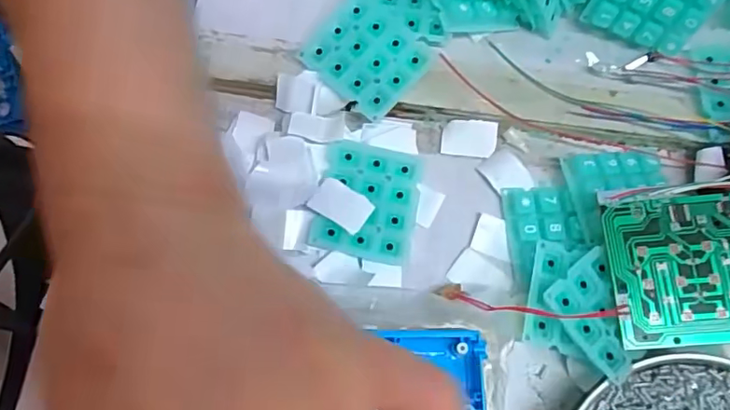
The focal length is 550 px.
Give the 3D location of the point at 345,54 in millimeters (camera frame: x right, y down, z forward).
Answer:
(-10, -81, 296)

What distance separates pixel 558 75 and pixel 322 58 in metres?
0.13

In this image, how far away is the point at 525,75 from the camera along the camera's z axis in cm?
30.9

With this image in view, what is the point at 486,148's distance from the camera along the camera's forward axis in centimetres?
30.3

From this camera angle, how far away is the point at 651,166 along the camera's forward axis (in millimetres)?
294

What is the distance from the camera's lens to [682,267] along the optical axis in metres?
0.25

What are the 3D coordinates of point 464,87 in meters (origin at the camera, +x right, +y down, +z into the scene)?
(0.055, -0.065, 0.304)

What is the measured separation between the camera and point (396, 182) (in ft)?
0.95

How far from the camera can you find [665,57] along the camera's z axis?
30.8cm

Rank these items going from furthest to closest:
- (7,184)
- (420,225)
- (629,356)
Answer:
1. (7,184)
2. (420,225)
3. (629,356)

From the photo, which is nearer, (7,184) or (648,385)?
(648,385)

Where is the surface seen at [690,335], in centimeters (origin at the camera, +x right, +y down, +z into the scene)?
(14.5, 5.8, 24.6)

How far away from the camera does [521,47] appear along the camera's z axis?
0.32 meters

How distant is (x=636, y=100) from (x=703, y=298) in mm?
117

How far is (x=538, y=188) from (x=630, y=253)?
0.06 m

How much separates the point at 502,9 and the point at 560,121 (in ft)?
0.23

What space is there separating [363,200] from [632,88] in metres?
0.17

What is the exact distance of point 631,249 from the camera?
0.26m

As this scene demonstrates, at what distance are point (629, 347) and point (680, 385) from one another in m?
0.03

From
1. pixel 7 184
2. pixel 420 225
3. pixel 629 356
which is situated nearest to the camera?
pixel 629 356

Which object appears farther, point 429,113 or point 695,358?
point 429,113

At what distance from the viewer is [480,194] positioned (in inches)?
11.64
